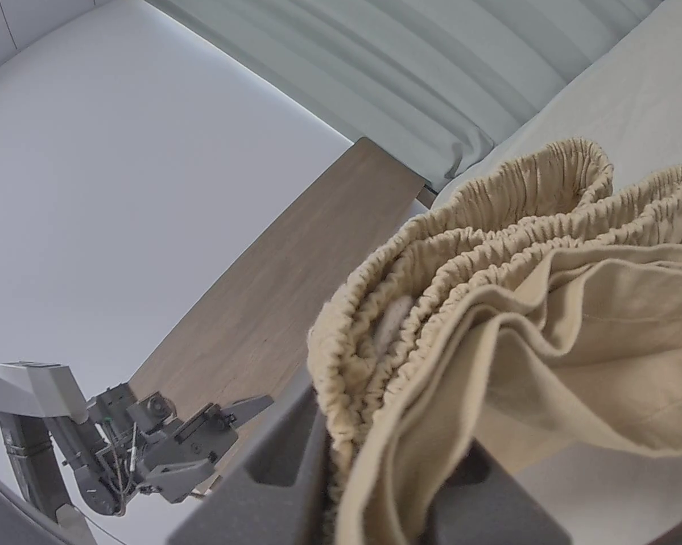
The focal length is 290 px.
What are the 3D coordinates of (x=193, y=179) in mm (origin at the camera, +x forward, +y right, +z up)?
(1126, -621, 368)

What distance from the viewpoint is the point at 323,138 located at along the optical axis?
1.348m

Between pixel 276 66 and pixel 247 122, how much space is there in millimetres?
323

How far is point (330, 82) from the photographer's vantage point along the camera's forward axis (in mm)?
1152

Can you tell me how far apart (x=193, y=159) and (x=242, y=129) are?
10.64 inches

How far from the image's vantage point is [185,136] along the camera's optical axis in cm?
115.9

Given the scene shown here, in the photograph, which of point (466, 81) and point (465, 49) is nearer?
point (465, 49)

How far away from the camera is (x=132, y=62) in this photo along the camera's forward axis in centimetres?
115.6

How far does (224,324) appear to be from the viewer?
95.4 cm

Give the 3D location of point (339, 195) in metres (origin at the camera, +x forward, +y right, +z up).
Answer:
(1.205, -0.007, 0.320)

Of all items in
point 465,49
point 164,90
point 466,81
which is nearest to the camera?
point 465,49

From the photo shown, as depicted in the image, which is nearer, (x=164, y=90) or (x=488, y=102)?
(x=488, y=102)

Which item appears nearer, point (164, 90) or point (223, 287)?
point (223, 287)

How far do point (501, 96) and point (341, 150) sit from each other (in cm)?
77.9

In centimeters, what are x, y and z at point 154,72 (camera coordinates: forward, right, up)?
(118.2, -101.0, 99.3)

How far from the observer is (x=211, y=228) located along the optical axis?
1095 mm

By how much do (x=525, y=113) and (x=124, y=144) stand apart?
1.655 meters

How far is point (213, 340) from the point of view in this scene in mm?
930

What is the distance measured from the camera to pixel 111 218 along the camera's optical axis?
99.2cm

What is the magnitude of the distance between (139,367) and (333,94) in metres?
1.319

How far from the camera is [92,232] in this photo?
0.957m

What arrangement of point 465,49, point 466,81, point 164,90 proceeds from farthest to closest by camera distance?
point 164,90 → point 466,81 → point 465,49

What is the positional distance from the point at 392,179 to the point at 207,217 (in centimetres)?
81.5
